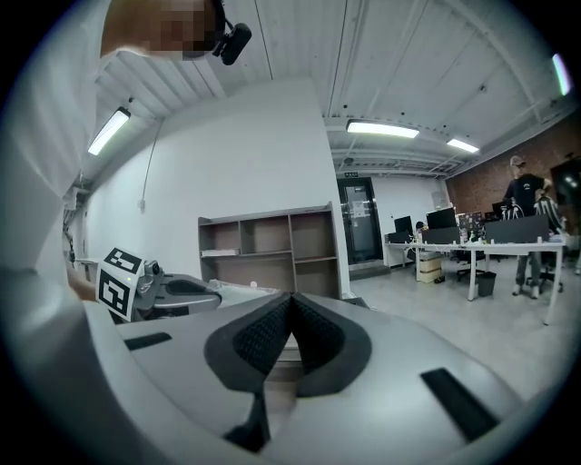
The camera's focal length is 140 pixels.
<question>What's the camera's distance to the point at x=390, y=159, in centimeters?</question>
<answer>~299.7 cm</answer>
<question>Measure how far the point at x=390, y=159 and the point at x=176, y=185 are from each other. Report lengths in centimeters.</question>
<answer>~440.7 cm</answer>
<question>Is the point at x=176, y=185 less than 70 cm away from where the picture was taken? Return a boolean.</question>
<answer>false</answer>
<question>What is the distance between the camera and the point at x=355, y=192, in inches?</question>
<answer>~145.3 in</answer>
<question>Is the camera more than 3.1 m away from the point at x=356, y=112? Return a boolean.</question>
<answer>false</answer>
